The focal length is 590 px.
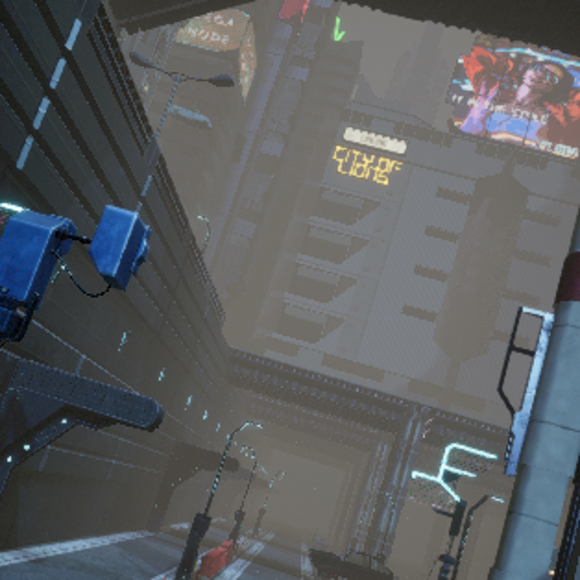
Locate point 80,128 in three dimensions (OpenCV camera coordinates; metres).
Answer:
(-4.87, -3.55, 14.37)

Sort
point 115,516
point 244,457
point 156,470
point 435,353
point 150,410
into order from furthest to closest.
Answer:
point 435,353
point 244,457
point 156,470
point 115,516
point 150,410

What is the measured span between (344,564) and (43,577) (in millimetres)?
15515

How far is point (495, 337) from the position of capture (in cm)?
8102

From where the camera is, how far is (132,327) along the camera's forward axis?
2097cm

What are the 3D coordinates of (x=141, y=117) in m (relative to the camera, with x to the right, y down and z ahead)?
(-4.48, -4.91, 18.72)

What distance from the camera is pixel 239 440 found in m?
56.2

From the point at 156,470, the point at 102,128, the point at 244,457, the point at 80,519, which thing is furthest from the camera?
the point at 244,457

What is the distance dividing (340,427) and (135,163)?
3902 cm

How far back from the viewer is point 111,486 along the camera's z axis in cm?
2271

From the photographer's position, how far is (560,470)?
1092 centimetres

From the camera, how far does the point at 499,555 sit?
1070 centimetres

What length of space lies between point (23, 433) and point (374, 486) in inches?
1656

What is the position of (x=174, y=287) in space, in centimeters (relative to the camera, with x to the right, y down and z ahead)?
(-468, 8, 2397)

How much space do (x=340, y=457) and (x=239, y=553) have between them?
36.2 m

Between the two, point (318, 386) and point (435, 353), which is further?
point (435, 353)

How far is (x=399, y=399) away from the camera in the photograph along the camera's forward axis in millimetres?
38373

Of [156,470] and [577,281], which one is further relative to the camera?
[156,470]

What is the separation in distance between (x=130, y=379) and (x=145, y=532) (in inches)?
409

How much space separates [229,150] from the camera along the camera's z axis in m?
82.2

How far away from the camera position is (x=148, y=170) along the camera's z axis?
18.8 m

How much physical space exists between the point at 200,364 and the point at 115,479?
33.8 ft

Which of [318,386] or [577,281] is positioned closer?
[577,281]
